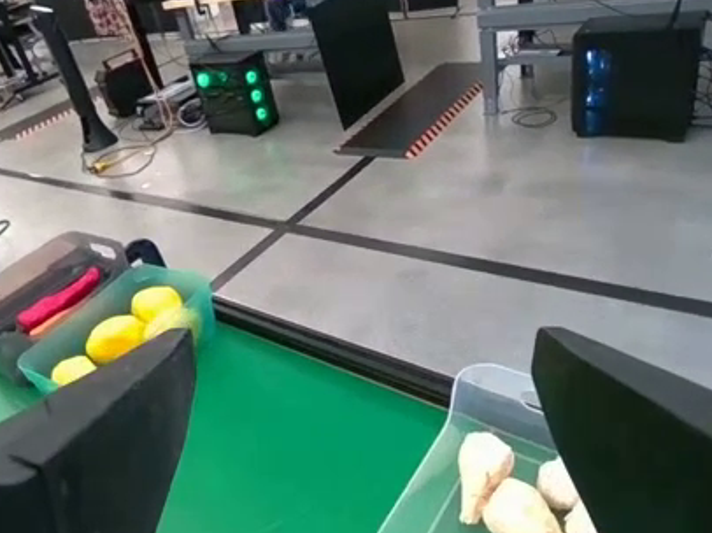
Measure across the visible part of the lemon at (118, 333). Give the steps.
Physical span ≈ 6.8 cm
Endpoints: (86, 353), (141, 321)
Span in pixels = √((141 - 86)² + (353 - 321)²) = 64 px
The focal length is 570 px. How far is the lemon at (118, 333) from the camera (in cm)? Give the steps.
Depth = focal length · physical span / span in pixels = 570 · 6.8 / 64 = 60.6 cm
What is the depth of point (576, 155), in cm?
264.5
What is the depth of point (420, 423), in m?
0.495
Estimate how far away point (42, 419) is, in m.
0.069
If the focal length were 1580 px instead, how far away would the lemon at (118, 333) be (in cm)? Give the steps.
Depth = focal length · physical span / span in pixels = 1580 · 6.8 / 64 = 167.9 cm
